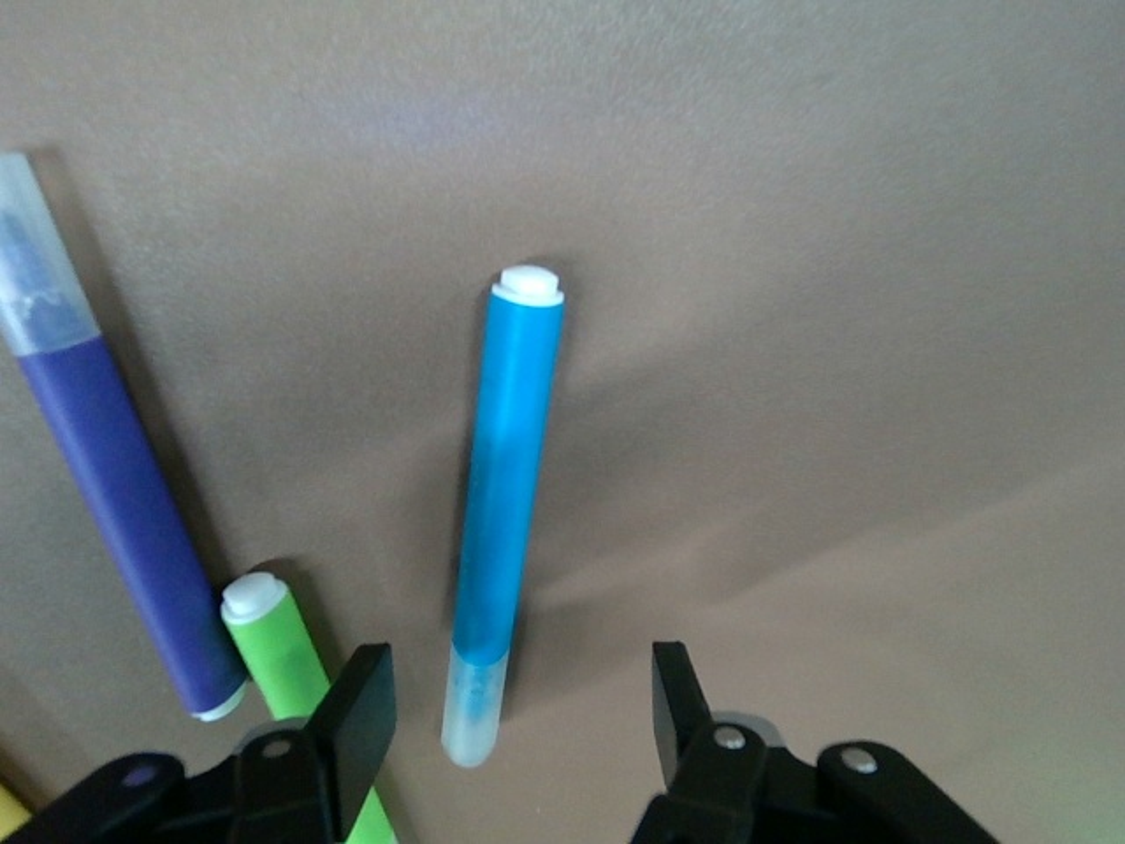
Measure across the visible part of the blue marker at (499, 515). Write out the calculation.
Physical size ≈ 1.5 cm
Opposite edges: (466, 511), (529, 520)
Apparent size = sqrt((529 - 466)^2 + (520 - 511)^2) = 64 px
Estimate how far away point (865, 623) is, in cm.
19.9
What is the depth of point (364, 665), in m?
0.144
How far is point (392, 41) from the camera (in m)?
0.129
